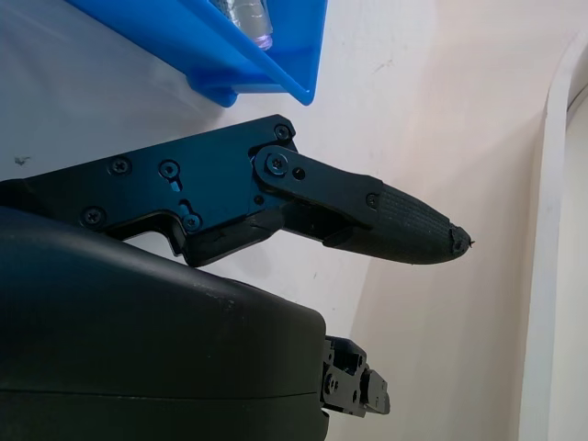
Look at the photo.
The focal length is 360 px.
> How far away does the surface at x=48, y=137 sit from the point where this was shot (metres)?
Around 0.171 metres.
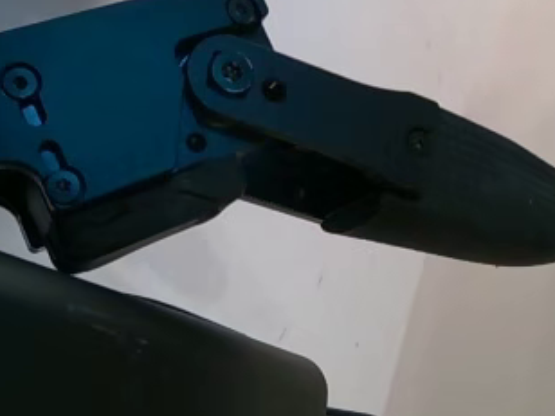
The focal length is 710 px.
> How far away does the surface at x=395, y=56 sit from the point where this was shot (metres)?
Around 0.527 metres.
